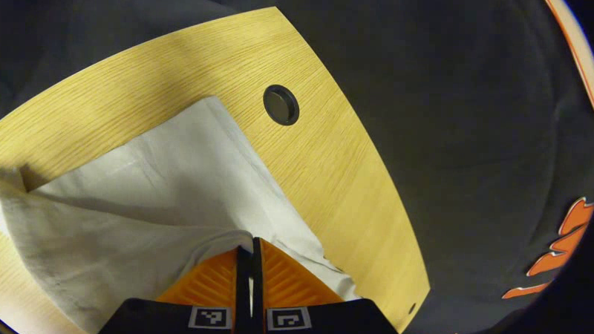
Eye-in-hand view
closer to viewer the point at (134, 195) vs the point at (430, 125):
the point at (134, 195)
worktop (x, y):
(191, 69)
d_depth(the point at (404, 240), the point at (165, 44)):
30.3 cm
